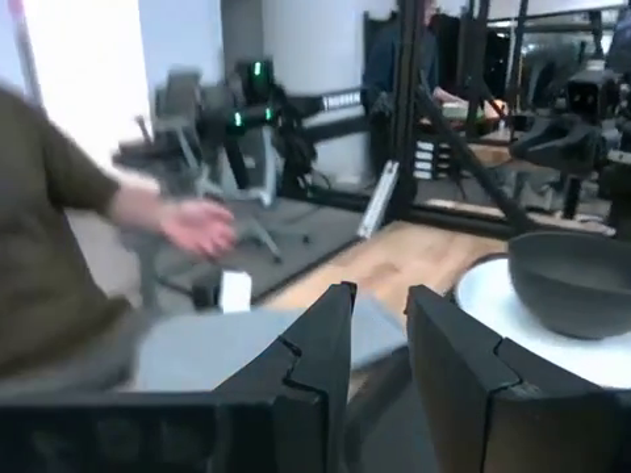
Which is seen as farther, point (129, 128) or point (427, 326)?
point (129, 128)

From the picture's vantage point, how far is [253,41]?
14.266ft

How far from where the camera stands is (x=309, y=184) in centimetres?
93.3

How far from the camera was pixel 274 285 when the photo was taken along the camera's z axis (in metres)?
0.548

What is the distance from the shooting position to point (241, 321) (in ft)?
1.425

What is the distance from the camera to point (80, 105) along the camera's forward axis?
10.725 feet

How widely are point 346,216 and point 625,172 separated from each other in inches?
19.72

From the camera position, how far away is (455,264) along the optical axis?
607 mm

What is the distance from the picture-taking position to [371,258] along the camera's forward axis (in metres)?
0.635

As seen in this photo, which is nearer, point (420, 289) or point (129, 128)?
point (420, 289)

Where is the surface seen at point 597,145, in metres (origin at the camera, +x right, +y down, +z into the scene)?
(0.318, -0.103, 0.460)

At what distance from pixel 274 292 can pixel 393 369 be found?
8.90 inches

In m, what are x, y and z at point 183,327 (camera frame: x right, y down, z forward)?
(-0.124, 0.087, 0.417)

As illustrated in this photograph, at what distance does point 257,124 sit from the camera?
815mm

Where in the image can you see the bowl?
[592, 279]

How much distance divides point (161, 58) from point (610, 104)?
3.867 m

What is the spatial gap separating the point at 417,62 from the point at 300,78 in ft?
12.855

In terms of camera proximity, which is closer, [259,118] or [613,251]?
[613,251]
